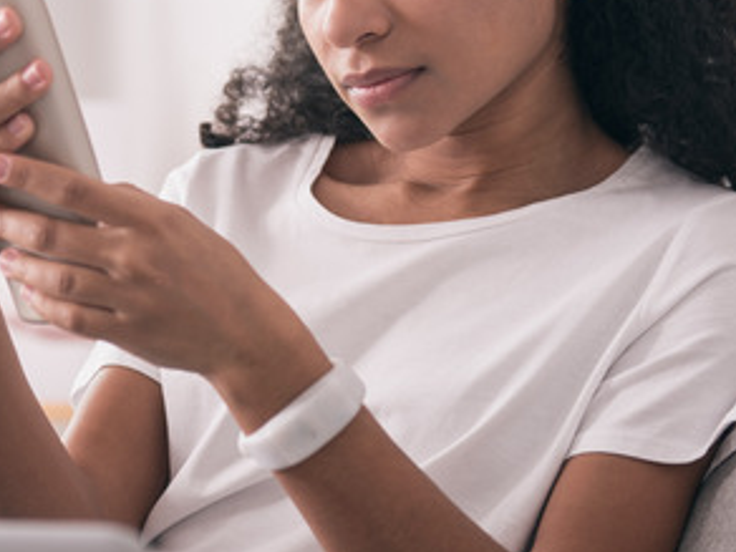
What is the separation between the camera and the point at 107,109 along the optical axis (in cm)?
276

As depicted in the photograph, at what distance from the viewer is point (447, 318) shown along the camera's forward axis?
1201 millimetres

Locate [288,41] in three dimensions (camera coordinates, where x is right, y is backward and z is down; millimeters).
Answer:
(-65, -1469, -193)

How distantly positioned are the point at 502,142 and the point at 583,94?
0.09 m

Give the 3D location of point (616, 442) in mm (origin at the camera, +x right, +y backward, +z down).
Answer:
(144, -1078, 96)

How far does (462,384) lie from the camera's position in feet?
3.80

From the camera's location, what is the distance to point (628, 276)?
3.82 ft

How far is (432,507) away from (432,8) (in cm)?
35

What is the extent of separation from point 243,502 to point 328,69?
0.29 metres

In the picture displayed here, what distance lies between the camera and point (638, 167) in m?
1.26

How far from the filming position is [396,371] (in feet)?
3.90

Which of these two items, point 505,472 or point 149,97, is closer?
point 505,472

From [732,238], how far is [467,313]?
17 centimetres

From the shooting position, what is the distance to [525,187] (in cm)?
127

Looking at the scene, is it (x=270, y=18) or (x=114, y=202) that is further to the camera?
(x=270, y=18)

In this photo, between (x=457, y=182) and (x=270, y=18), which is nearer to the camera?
(x=457, y=182)

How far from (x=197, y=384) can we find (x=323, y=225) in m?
0.14

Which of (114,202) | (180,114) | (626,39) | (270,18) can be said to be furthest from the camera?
(180,114)

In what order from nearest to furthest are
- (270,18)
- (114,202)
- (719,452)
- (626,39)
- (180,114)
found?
(114,202), (719,452), (626,39), (270,18), (180,114)

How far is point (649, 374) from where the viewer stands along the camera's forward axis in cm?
111

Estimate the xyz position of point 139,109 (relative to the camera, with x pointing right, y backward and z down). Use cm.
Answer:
(-42, -325, -30)

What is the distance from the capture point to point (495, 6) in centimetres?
119

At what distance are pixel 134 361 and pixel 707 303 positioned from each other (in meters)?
0.40
